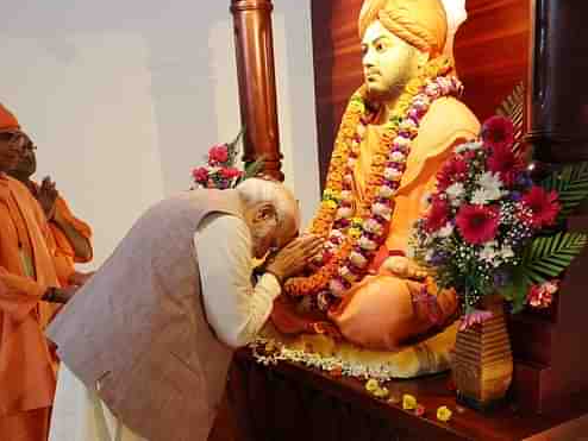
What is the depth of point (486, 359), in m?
1.423
